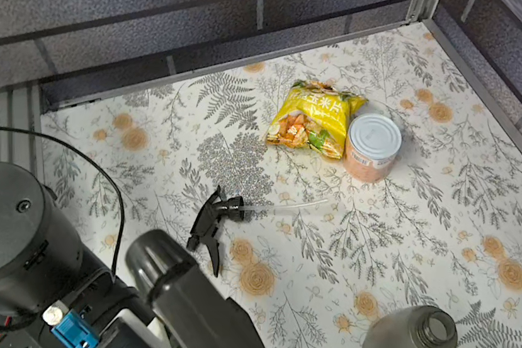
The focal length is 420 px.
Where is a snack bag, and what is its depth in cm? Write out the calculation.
Location: (310, 121)
Endpoints: (281, 108), (346, 130)
Span in pixels = sqrt((346 - 281)^2 + (130 - 108)^2) = 69 px
Real span: about 10.3 cm
Distance = focal length * real span / span in pixels = 420 * 10.3 / 69 = 62.7 cm
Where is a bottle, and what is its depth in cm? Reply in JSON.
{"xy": [411, 341], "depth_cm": 38.7}
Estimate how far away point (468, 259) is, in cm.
57.1
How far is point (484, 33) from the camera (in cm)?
72.9
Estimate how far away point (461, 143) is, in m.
0.67
